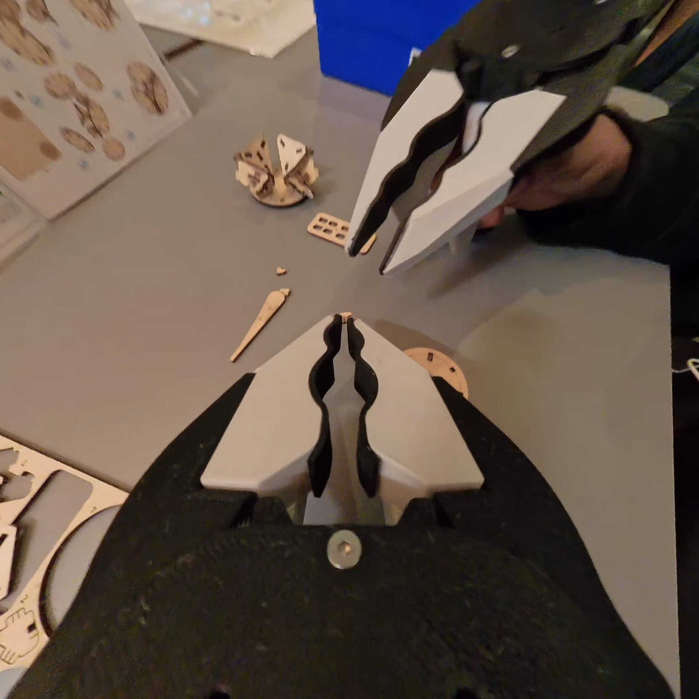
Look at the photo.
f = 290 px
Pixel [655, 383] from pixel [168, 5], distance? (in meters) 0.747 meters
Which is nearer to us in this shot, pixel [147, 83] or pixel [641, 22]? Pixel [641, 22]
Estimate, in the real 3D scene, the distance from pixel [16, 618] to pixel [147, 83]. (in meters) 0.387 meters
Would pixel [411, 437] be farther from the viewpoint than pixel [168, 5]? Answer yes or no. No
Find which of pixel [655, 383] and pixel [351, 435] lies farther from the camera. Pixel [655, 383]
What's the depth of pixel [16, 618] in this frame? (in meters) 0.123 meters
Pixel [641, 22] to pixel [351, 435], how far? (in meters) 0.229 meters
